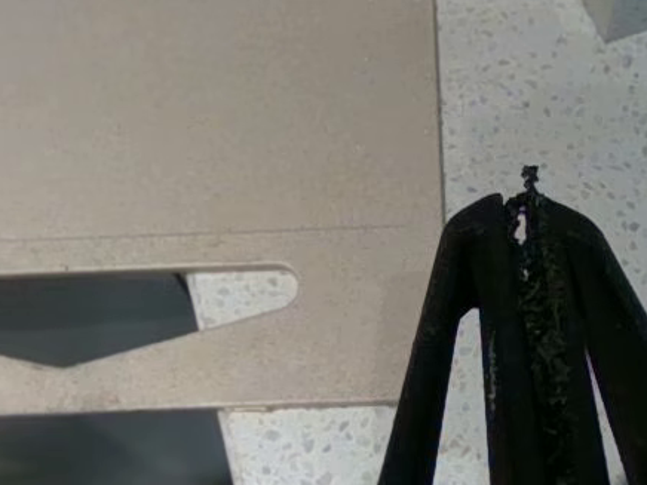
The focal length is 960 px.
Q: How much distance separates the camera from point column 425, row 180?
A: Around 13.1 inches
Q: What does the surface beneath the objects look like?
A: It is a whitish surface speckled with small grey and tan flecks, like terrazzo.
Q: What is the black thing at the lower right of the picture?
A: The gripper's fingers
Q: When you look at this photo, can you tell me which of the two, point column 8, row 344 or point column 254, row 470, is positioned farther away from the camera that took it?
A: Point column 8, row 344
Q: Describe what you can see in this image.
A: A flat beige board with a long cutout near its lower edge fills much of the left side of the view. Dark grey shows through the cutout and below the board, and black gripper fingers reach in from the lower right. A pale speckled surface is visible around them, with part of a grey object in the top right corner.
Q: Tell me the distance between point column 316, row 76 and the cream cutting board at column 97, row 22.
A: Around 3.5 inches
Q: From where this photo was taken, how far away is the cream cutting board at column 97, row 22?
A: Around 14.9 inches
